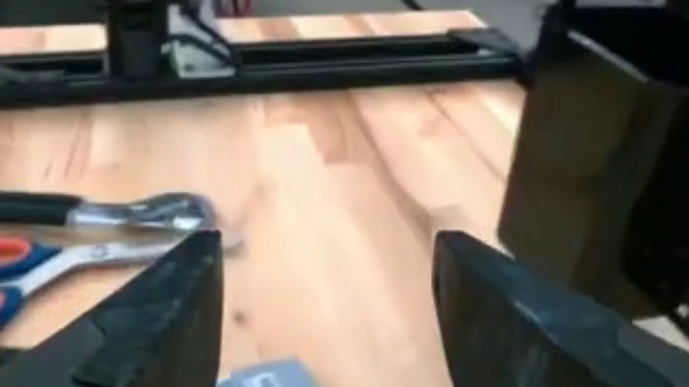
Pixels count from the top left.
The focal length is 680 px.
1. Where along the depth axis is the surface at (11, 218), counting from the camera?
0.424 metres
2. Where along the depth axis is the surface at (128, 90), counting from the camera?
0.569 metres
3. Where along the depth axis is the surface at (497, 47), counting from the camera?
0.685 metres
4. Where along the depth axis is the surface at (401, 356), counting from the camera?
0.382 metres
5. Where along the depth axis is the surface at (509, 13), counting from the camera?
3.086 metres
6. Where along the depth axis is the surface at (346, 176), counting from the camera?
0.517 metres
